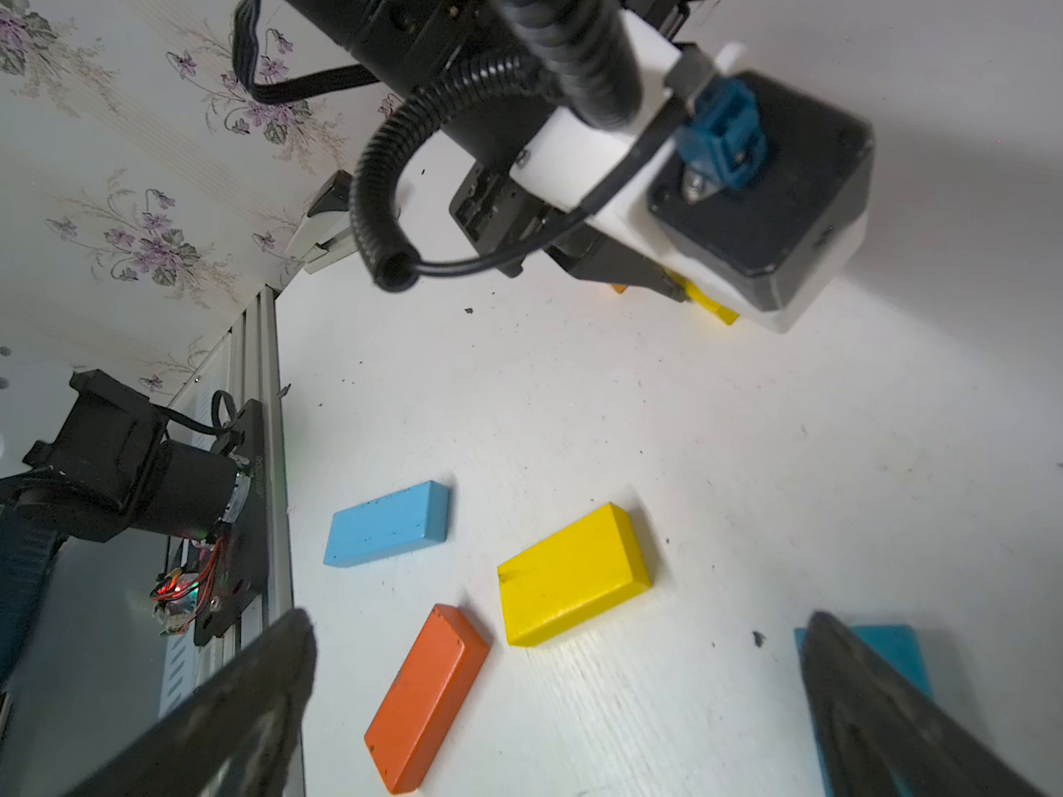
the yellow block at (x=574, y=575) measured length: 62 millimetres
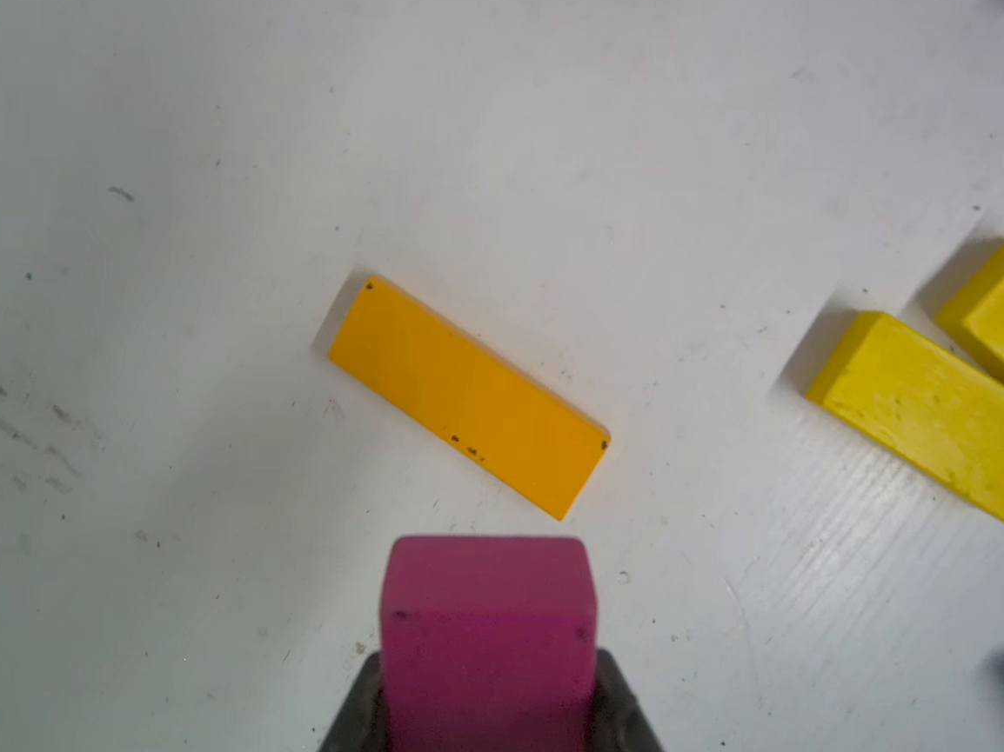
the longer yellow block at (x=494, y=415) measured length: 89 millimetres
